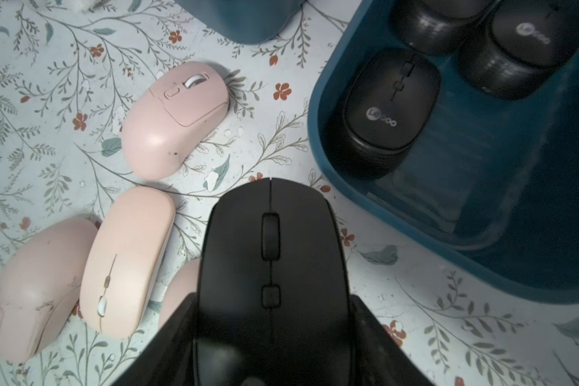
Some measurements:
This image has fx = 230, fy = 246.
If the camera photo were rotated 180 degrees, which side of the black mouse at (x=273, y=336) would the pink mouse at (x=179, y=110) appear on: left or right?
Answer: right
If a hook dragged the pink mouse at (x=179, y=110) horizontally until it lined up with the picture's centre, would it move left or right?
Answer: right
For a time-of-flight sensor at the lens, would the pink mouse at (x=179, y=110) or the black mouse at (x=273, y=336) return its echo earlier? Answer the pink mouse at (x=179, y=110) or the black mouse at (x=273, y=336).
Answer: the black mouse
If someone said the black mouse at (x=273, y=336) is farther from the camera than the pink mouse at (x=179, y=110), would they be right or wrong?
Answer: wrong
